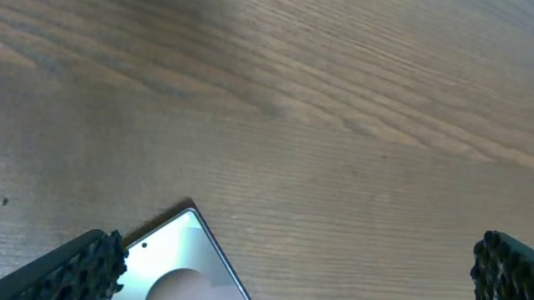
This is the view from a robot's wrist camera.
Operator: How far ahead of the fingertips, along the approach axis, is the phone @ column 191, row 291, in metres?
Robot: around 0.122 meters
Operator: Which vertical way does the arm shift, in its camera's picture, to aim straight at the phone @ column 191, row 291?
Robot: down
Operator: How far must I translate sideways so my jaws align with the phone @ column 191, row 291, in metres?
Robot: left by 0.074 meters
